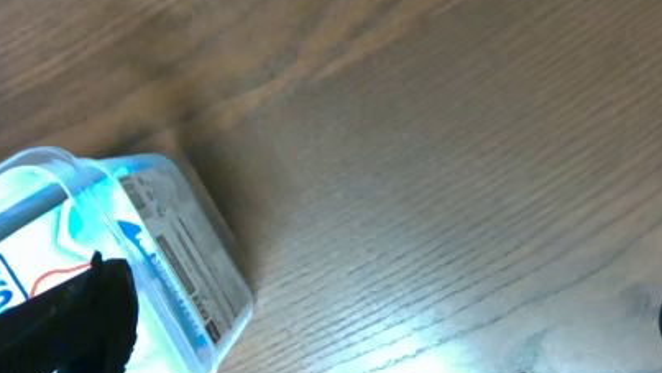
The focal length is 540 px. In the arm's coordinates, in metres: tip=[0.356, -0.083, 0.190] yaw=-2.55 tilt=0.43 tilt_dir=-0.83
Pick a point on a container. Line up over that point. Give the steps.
Container: pixel (10, 235)
Going straight down, the gripper lands at: (423, 175)
Offset right in the image ≈ -0.217 m
Offset up in the image ≈ -0.033 m
Image right, in the arm's axes = (cos(yaw), sin(yaw)) = (cos(-2.55), sin(-2.55)) = (-0.830, -0.558)
Image up, in the arm's axes = (-sin(yaw), cos(yaw)) = (0.558, -0.830)
Move = offset right × image right + offset up × image up = -0.217 × (-0.830, -0.558) + (-0.033) × (0.558, -0.830) = (0.162, 0.148) m
Goal = tip + move = (0.356, -0.083) + (0.162, 0.148) = (0.518, 0.065) m
Length of the move = √(0.162² + 0.148²) = 0.219 m
Lined up to begin with (within 0.02 m)? 0.219 ≥ 0.02, so no
